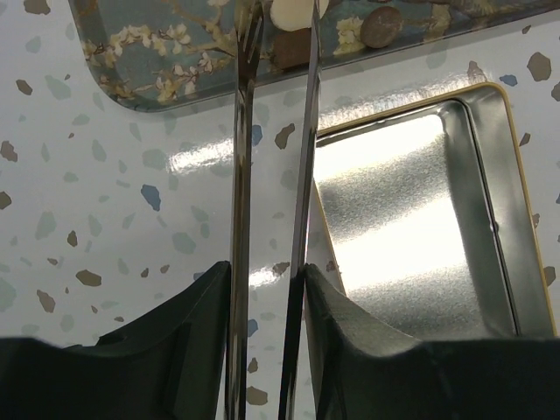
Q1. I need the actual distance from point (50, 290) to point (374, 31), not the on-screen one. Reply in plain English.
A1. Point (374, 31) lies at a distance from point (50, 290) of about 30.6cm.

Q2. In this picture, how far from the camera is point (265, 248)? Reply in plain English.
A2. Point (265, 248) has a depth from the camera of 25.4cm.

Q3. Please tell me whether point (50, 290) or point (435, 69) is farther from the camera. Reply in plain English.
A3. Of point (50, 290) and point (435, 69), the one sitting further away is point (50, 290).

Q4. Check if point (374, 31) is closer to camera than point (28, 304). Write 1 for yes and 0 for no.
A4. 1

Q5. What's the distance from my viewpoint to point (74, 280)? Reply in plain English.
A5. The distance between the lens and point (74, 280) is 26.8cm.

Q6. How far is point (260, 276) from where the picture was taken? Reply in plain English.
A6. The photo places point (260, 276) at a depth of 25.7cm.

